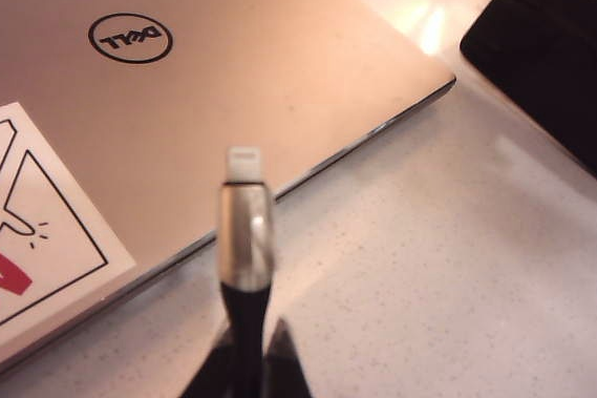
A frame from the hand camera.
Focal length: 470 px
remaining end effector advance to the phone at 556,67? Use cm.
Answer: It's 22.6cm.
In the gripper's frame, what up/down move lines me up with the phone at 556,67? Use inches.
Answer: Move 0.9in down.
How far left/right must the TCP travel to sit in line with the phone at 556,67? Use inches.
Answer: Roughly 6.6in right.
